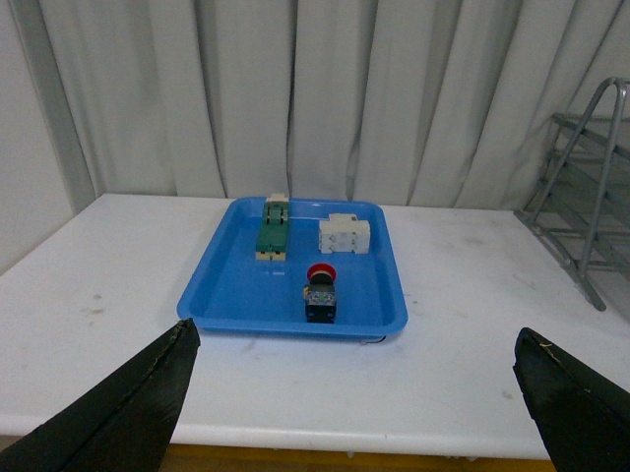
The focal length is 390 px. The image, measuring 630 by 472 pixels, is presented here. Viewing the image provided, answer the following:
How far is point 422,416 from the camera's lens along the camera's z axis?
37.0cm

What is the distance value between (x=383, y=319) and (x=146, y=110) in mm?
509

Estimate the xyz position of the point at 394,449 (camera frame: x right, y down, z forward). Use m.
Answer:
(0.071, 0.187, 0.351)

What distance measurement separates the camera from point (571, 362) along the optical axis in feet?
0.274

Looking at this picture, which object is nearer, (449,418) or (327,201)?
(449,418)

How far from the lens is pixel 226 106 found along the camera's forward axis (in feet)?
2.082

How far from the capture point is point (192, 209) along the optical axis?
2.341 feet

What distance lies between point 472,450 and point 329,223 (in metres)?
0.351

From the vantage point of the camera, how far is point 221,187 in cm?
72.8

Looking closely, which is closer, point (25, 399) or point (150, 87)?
point (25, 399)

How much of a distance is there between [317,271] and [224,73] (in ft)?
1.139

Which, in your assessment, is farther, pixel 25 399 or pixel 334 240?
pixel 334 240

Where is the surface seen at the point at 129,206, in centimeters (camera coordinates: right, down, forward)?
(-34.0, -6.6, 71.9)

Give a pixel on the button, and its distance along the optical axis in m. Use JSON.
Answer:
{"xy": [320, 291], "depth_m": 0.466}

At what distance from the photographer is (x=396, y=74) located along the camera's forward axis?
59.7 cm

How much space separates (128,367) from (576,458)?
0.303 ft

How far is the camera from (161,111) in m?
0.650

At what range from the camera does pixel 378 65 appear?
0.592m
